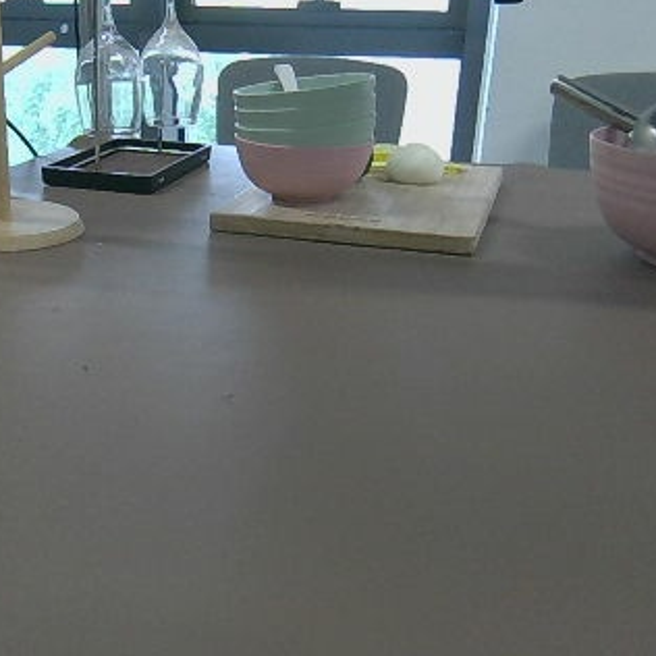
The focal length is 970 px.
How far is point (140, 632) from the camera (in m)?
0.347
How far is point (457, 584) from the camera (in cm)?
37.7
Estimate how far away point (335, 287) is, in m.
0.724
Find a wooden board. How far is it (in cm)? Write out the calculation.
Pixel: (439, 216)
Edges: (212, 210), (488, 210)
Apparent span = 488 - 212 = 276 px
Physical span ≈ 25.6 cm
Depth = focal length * physical span / apparent span = 970 * 25.6 / 276 = 90.0 cm
